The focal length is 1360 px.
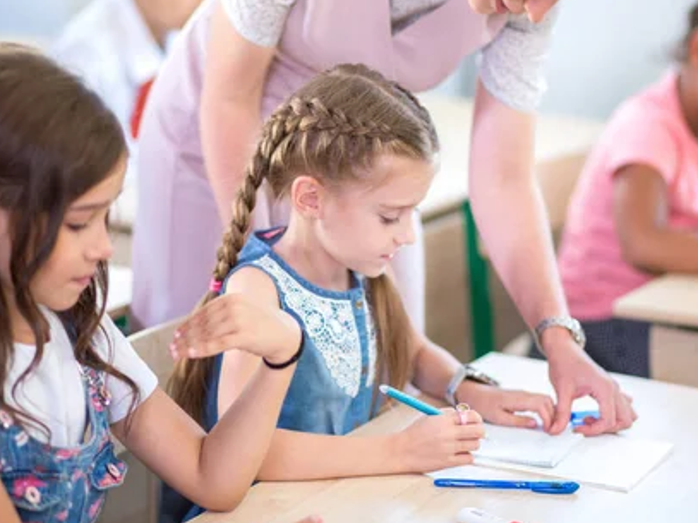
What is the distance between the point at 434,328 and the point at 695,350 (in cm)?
88

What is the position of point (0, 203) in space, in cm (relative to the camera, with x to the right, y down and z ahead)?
(-29, -5, 114)

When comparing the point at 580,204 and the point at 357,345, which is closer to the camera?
the point at 357,345

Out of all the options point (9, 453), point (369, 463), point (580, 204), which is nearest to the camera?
point (9, 453)

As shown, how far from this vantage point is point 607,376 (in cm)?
170

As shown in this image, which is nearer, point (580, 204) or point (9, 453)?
point (9, 453)

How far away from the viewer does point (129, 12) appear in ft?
11.1

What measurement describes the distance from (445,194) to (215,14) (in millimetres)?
1253

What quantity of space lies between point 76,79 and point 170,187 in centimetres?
79

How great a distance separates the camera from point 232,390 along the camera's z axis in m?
1.53

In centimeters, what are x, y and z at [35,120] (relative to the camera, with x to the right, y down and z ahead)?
(-26, -12, 114)

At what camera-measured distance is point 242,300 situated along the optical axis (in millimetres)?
1329

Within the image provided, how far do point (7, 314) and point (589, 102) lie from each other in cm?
277

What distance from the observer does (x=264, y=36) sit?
172cm

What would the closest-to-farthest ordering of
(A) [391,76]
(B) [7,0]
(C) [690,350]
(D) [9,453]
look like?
(D) [9,453], (A) [391,76], (C) [690,350], (B) [7,0]

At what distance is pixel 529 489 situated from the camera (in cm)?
144

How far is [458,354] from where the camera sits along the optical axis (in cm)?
324

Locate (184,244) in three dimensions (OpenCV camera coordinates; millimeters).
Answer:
(-239, -25, 1985)

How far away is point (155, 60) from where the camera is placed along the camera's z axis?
133 inches

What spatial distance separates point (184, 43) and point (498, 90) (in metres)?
0.45

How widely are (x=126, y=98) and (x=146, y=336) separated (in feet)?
5.66

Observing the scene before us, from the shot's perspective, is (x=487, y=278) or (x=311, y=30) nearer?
(x=311, y=30)

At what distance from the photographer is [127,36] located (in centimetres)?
336
